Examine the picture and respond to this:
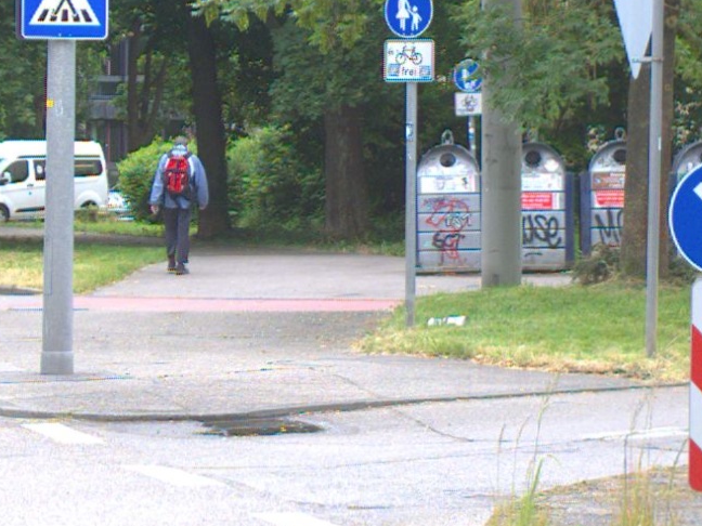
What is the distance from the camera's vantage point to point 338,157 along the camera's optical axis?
7206 centimetres

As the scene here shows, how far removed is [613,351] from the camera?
87.7 feet

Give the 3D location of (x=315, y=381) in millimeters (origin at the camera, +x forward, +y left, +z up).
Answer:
(24904, 236, -792)

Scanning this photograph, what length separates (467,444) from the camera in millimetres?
20974

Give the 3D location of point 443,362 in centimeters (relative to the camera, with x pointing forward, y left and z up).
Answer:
(2668, -66, -71)

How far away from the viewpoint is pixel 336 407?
23.2 meters

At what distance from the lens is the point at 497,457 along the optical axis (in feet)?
64.9

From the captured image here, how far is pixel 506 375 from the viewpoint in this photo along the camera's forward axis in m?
25.5

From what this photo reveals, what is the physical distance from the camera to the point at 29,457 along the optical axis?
20.0m

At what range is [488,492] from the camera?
17723 mm

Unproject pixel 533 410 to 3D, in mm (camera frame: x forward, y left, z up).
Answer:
(23528, -1149, -926)

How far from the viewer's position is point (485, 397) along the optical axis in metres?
24.2
